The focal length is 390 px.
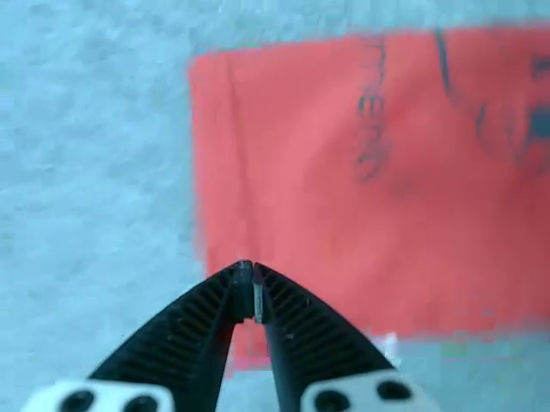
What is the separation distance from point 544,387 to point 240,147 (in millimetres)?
217

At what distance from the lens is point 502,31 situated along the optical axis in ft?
0.613

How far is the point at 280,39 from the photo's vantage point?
0.192 m

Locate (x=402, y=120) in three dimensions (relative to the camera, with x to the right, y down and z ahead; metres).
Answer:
(0.068, -0.041, 0.195)

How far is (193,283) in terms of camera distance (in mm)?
213

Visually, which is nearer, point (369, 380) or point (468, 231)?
point (369, 380)

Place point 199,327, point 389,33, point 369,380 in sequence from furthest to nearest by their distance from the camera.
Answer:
point 389,33
point 199,327
point 369,380

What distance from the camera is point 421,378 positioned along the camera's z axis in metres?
0.219

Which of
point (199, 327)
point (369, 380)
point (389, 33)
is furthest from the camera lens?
point (389, 33)

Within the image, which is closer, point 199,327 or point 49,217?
point 199,327

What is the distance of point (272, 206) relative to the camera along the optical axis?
205mm

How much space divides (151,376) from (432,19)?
0.632 ft

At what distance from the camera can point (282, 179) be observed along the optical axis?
0.202 meters

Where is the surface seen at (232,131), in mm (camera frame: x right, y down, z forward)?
(-17, -36, 199)

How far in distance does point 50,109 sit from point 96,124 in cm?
2.5

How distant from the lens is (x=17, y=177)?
0.681ft

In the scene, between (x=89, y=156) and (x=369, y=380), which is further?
(x=89, y=156)

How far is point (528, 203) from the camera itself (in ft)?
0.661

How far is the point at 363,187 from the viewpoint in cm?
20.1

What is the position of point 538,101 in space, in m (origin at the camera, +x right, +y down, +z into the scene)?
(0.134, -0.050, 0.192)

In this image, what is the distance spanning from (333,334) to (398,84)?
0.142 meters

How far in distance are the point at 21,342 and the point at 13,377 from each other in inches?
0.93

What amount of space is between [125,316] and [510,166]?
0.713 feet
